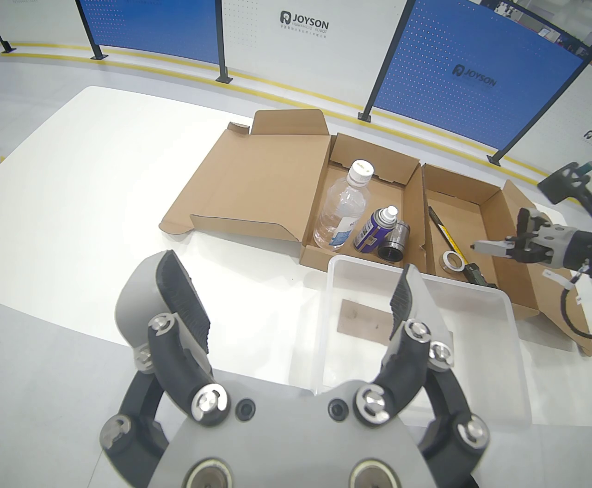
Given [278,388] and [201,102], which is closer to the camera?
[278,388]

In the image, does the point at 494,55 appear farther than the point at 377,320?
Yes

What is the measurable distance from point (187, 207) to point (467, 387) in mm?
599

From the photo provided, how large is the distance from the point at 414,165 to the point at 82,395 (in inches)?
29.13

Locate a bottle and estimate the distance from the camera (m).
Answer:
(342, 208), 0.329 m

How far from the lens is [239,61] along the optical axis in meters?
2.068

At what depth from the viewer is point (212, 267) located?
15.36 inches

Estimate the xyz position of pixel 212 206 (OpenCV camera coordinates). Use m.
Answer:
(-0.156, -0.092, 0.433)

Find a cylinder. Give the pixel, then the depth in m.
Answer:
[394,239], 0.413 m

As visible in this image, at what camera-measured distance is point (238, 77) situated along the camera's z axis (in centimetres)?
223.0

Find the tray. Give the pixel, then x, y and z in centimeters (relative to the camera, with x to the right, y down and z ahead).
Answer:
(514, 333), at (33.2, 11.9, 30.7)

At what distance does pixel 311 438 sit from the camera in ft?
0.177

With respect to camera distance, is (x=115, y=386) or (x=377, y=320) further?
(x=377, y=320)

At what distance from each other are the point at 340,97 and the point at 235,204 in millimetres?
2337

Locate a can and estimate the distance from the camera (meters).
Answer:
[374,230], 0.380 meters

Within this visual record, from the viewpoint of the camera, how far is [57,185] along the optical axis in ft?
1.398

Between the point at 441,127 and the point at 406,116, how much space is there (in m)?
0.373

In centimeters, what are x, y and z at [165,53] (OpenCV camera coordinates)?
(-129.7, -205.0, 211.0)

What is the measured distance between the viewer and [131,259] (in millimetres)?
377

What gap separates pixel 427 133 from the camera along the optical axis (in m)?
2.202

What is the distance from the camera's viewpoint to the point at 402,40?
1.646 m
